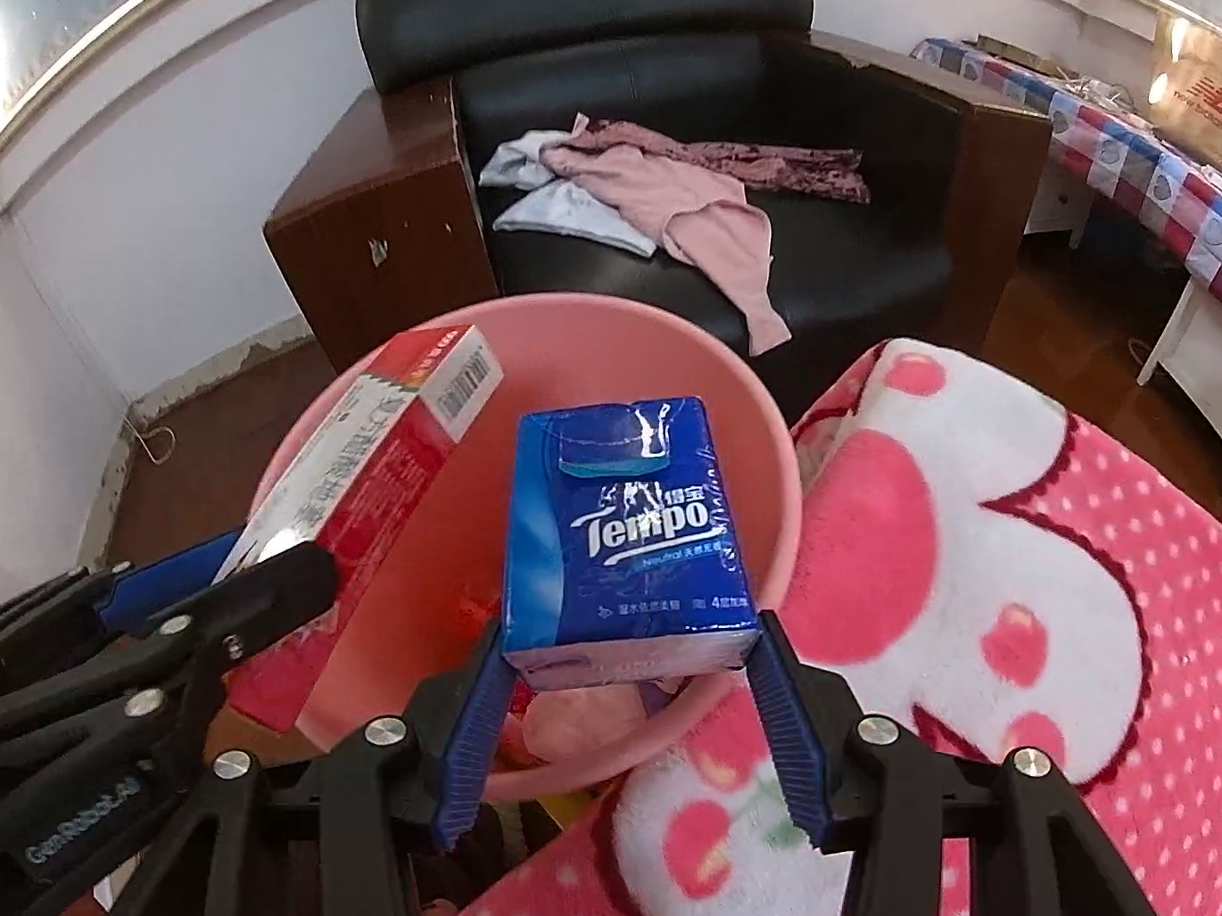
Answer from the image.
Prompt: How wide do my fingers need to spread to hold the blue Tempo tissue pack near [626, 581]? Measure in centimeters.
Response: It's about 5.1 cm across.

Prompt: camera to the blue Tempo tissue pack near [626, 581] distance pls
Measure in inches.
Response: It's 4.5 in away.

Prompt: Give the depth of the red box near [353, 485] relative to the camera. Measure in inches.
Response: Its depth is about 5.3 in.

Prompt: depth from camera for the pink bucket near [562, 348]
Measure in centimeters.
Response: 27.1 cm from the camera.

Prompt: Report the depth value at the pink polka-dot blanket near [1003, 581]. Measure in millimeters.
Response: Maybe 178 mm.

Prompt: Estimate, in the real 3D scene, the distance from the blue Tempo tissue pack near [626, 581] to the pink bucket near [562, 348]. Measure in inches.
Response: That's roughly 7.3 in.

